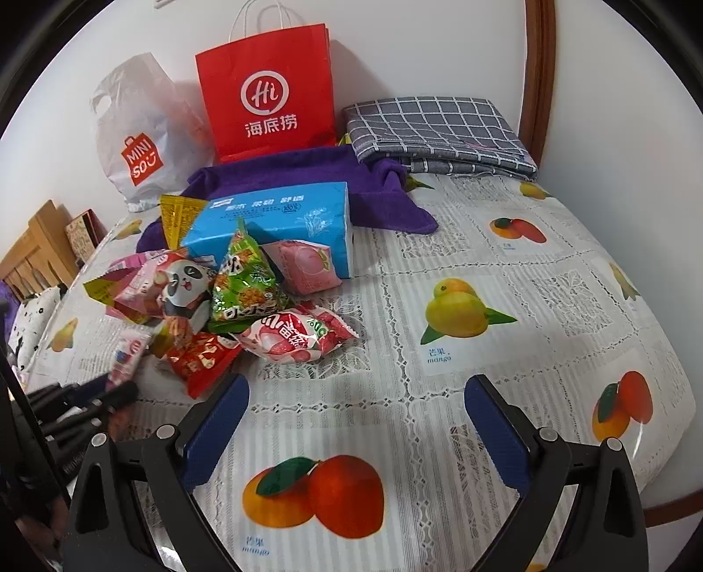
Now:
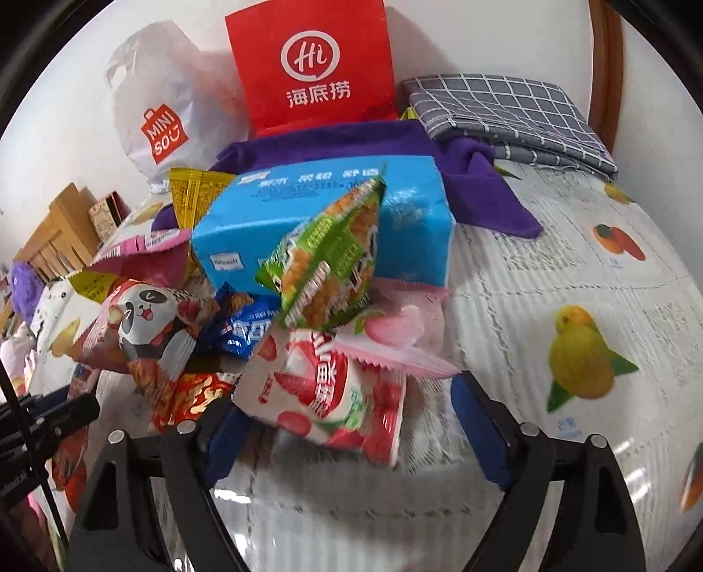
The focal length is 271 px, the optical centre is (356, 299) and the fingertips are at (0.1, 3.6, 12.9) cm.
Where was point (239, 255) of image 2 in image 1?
[214, 256]
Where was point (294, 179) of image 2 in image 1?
[249, 205]
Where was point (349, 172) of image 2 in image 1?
[285, 198]
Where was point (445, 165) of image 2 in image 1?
[370, 182]
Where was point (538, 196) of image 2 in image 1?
[446, 201]
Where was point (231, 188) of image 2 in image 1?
[206, 211]
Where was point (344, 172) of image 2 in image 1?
[282, 198]
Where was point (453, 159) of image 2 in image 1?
[377, 177]
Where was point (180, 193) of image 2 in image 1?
[168, 214]
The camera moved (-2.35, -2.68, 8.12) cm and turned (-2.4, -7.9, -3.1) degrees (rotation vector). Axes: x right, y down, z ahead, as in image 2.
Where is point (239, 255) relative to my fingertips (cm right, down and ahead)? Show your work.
Same point in image 1: (214, 256)
Lens distortion: too large to triangulate
Estimated depth ≈ 14.9 cm
Right of the camera ≈ -7.0 cm
Down from the camera ≈ -2.6 cm
Offset = (right, down, depth) − fingertips = (-7.0, -2.6, 14.9) − (0.1, 3.6, 12.9) = (-7.1, -6.2, 2.0) cm
Would closing now pinch that exact spot? no
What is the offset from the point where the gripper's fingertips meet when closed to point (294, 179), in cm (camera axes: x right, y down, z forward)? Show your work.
Same point in image 1: (249, 205)
Lens distortion: too large to triangulate
Estimated depth ≈ 15.5 cm
Right of the camera ≈ -3.9 cm
Down from the camera ≈ -7.5 cm
Offset = (right, down, depth) − fingertips = (-3.9, -7.5, 15.5) − (0.1, 3.6, 12.9) = (-4.0, -11.1, 2.6) cm
Would closing now pinch that exact spot? no
